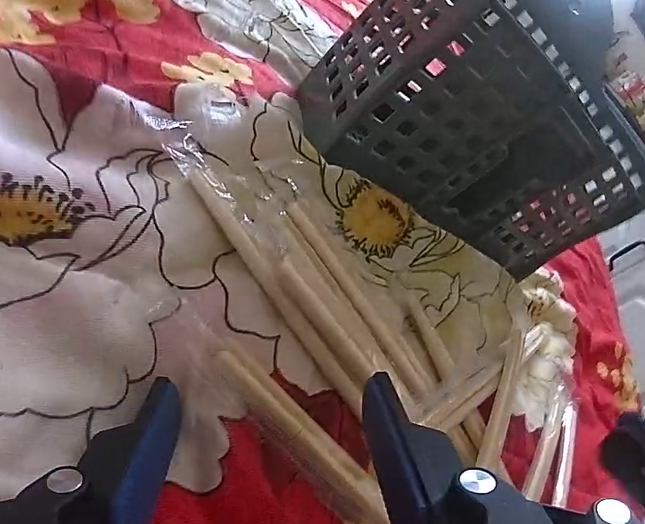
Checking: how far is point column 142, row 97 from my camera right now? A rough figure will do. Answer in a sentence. Point column 142, row 97 is at a depth of 14 centimeters.
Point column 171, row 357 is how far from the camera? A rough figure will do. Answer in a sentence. The estimated depth of point column 171, row 357 from the camera is 12 centimeters.
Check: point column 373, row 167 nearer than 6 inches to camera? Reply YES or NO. NO.
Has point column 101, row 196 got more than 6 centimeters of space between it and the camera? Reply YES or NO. YES.
